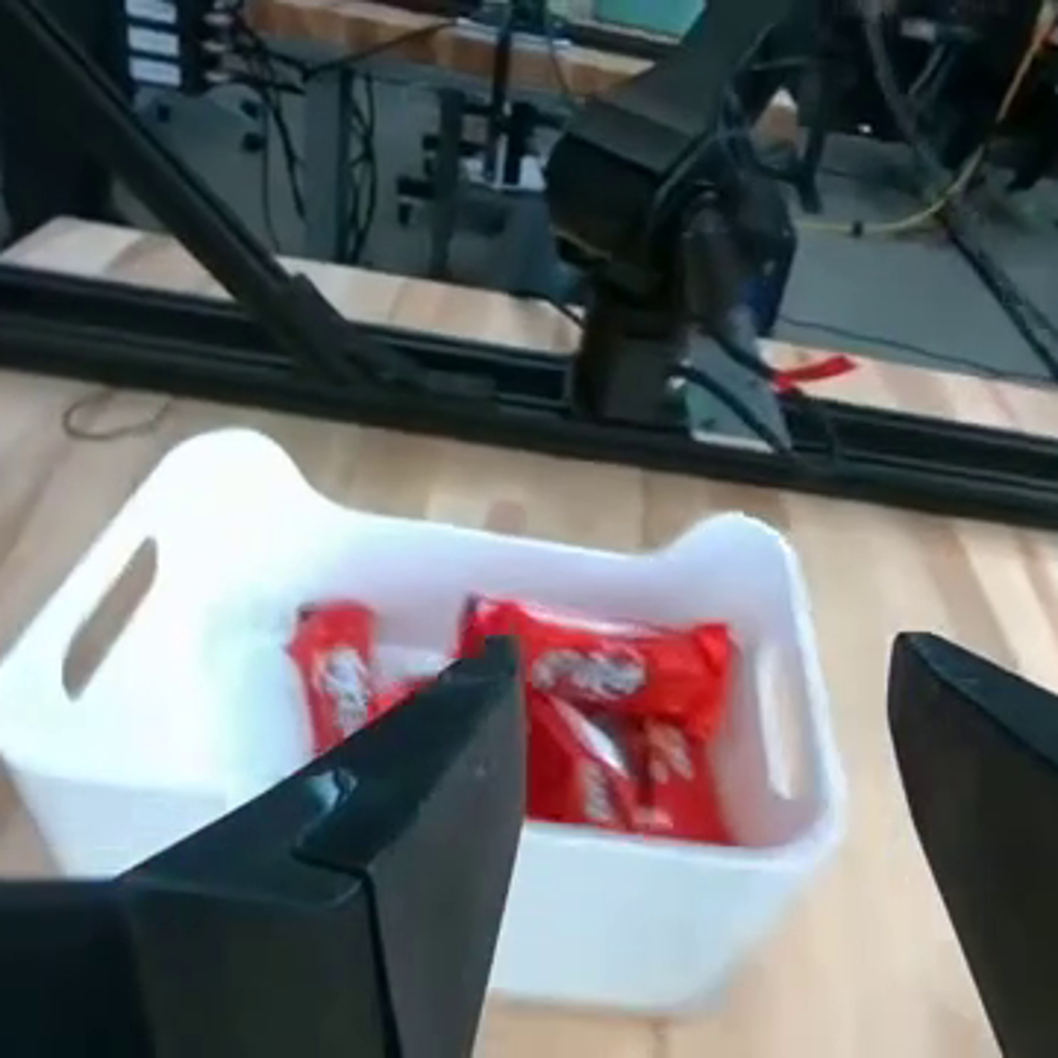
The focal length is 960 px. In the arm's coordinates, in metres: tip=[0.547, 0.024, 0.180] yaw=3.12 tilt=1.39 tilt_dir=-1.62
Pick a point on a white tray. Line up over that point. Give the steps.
White tray: pixel (562, 706)
Where the gripper would land: below the image
Error right in the image ~ -0.013 m
Error up in the image ~ 0.142 m
Image right, in the arm's axes = (cos(yaw), sin(yaw)) = (cos(3.12), sin(3.12)) = (-1.000, 0.022)
Image up, in the arm's axes = (-sin(yaw), cos(yaw)) = (-0.022, -1.000)
Move = error right * image right + error up * image up = -0.013 * (-1.000, 0.022) + 0.142 * (-0.022, -1.000) = (0.010, -0.142) m
Target = tip + move = (0.547, 0.024) + (0.010, -0.142) = (0.557, -0.118) m
Distance to move = sqrt(0.010**2 + (-0.142)**2) = 0.142 m
Lined up to begin with (within 0.02 m)? 0.142 >= 0.02, so no
